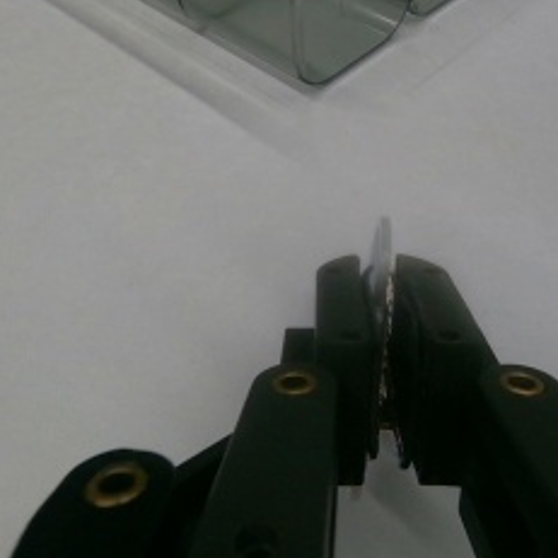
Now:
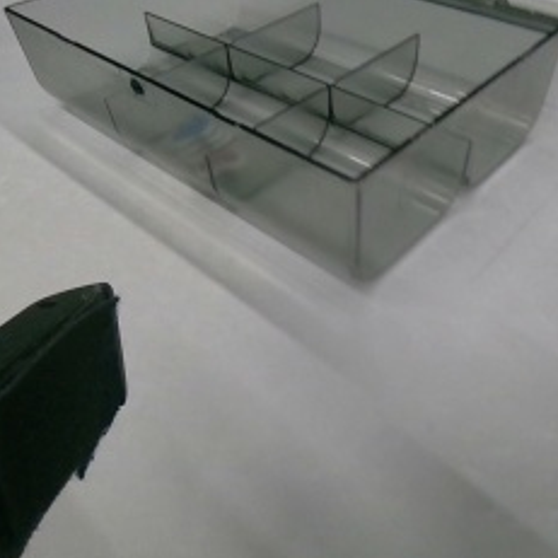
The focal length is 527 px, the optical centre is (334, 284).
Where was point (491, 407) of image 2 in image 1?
[410, 182]
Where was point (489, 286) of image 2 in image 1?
[424, 95]
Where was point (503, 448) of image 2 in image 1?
[415, 209]
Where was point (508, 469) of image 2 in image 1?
[416, 224]
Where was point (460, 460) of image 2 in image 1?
[377, 217]
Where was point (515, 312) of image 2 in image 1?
[444, 115]
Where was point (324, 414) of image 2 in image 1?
[267, 183]
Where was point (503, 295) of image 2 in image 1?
[435, 102]
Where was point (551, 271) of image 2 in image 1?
[482, 85]
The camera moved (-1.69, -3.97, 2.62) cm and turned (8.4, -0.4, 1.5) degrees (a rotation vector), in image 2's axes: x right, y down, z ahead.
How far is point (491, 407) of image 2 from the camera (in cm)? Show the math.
Match in image 1: (410, 182)
Lens distortion: small
Without the rotation = (410, 182) rotated by (-8.4, 0.4, -1.5) degrees = (411, 258)
Disparity in y = 258 - 407 = -149 px
Pixels from centre = 258 - 284 = -26 px
Depth = (focal length · move down - pixels from centre · move ahead) / disparity = (527 · (-3.97) - (-26) · 2.62) / (-149) = (-2092.19 - (-68.12)) / (-149) = -2024.07 / (-149) = 13.6 cm
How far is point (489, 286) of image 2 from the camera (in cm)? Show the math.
Match in image 1: (424, 95)
Lens distortion: small
Without the rotation = (424, 95) rotated by (-8.4, 0.4, -1.5) degrees = (420, 176)
Disparity in y = 176 - 286 = -110 px
Pixels from centre = 176 - 284 = -108 px
Depth = (focal length · move down - pixels from centre · move ahead) / disparity = (527 · (-3.97) - (-108) · 2.62) / (-110) = (-2092.19 - (-282.96)) / (-110) = -1809.23 / (-110) = 16.4 cm
